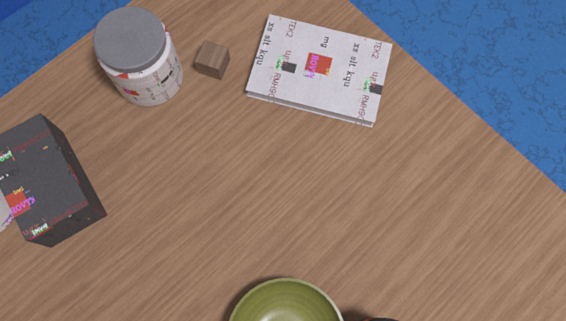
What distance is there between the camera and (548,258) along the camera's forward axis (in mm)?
597

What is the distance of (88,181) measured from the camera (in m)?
0.61

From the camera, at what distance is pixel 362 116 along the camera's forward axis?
62.9cm

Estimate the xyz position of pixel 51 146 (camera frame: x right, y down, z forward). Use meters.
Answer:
(-0.262, -0.016, 0.566)

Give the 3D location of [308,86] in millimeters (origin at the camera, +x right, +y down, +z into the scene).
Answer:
(33, -96, 641)

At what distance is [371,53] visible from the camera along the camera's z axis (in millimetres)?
656

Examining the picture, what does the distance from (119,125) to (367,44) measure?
1.125ft

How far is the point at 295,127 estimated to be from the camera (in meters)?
0.64

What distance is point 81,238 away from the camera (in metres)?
0.60

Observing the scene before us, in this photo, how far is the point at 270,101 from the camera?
65.4 cm

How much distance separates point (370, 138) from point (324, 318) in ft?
0.77

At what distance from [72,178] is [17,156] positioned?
0.07 metres

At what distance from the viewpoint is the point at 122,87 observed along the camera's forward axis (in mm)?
602

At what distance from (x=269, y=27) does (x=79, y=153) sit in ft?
0.97

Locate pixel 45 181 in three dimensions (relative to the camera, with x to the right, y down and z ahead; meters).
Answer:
(-0.263, 0.024, 0.553)

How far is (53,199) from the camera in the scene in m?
0.55
